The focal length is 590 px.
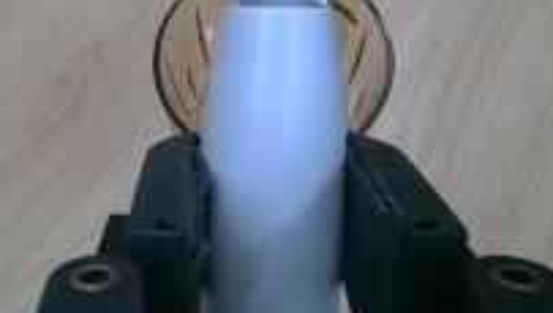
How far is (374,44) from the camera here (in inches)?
7.96

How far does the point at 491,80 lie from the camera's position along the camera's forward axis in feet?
0.993

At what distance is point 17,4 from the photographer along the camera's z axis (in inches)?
12.29

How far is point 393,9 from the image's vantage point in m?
0.317

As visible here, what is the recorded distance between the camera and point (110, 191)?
277 mm

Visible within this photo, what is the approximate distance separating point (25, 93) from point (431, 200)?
0.855ft

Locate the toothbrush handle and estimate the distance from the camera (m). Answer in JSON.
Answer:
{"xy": [271, 161], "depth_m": 0.091}

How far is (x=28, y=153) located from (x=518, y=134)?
0.237 metres

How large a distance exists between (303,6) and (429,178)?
0.676 ft

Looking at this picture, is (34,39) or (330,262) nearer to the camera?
(330,262)

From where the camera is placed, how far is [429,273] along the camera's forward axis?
7.8 centimetres

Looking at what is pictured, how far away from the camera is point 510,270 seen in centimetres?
7.7

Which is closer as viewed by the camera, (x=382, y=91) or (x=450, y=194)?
(x=382, y=91)

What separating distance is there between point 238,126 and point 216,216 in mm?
15

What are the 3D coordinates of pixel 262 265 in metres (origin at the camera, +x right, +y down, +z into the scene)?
(-0.002, 0.017, 0.095)

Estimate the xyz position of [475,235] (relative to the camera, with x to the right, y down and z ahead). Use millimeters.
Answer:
(87, 35, 276)

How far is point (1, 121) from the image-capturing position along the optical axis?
0.944ft

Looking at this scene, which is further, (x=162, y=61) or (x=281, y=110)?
(x=162, y=61)
